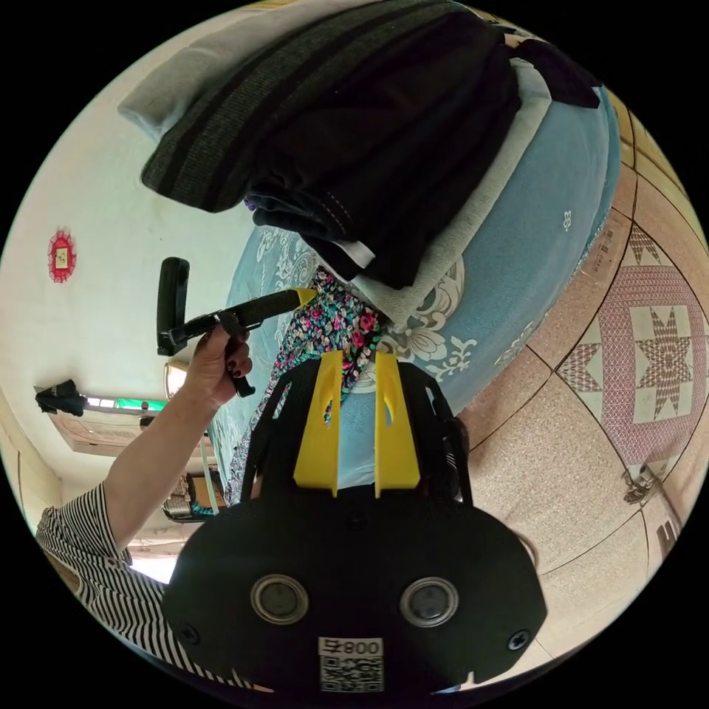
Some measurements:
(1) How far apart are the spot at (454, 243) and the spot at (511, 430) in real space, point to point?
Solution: 0.736 m
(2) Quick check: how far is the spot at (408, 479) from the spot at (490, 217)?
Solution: 0.228 m
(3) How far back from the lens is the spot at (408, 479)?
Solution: 0.060 m
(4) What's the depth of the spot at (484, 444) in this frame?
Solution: 0.669 m
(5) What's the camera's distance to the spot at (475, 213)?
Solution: 0.144 m
